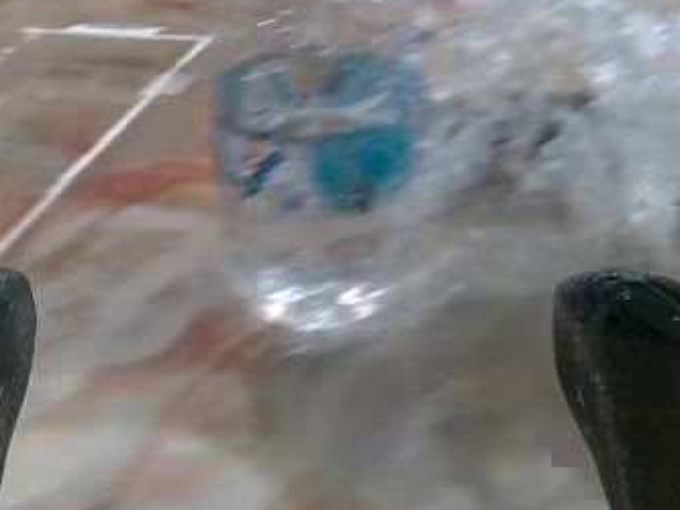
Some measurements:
lens-to-bottle at 333,76 distance ... 19 centimeters
pixel 178,270 depth (from camera) ... 25 centimeters
pixel 358,500 depth ... 19 centimeters
camera-nearest of pixel 640,323 and pixel 105,27 ... Pixel 640,323
